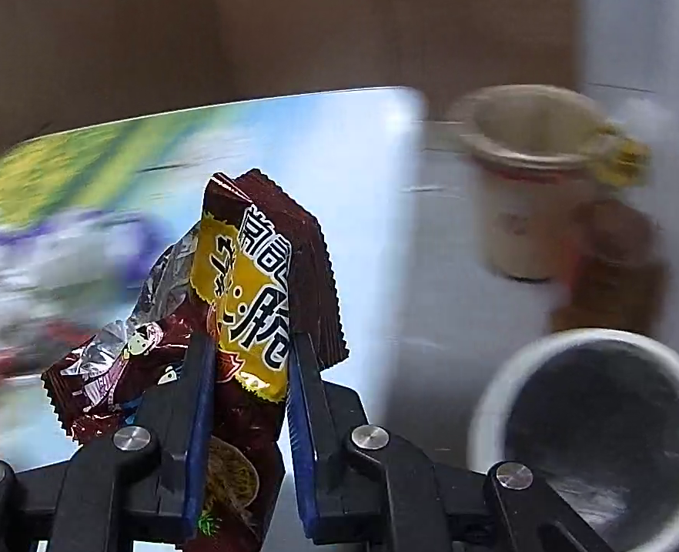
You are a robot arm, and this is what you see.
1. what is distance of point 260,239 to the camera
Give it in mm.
approx. 120 mm
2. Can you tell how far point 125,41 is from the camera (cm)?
approx. 85.2 cm
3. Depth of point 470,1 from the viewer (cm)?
approx. 87.9 cm
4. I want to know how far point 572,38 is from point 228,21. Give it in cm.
approx. 87.8 cm
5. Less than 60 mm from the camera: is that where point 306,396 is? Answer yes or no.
no
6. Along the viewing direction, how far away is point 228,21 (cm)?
approx. 111.9 cm
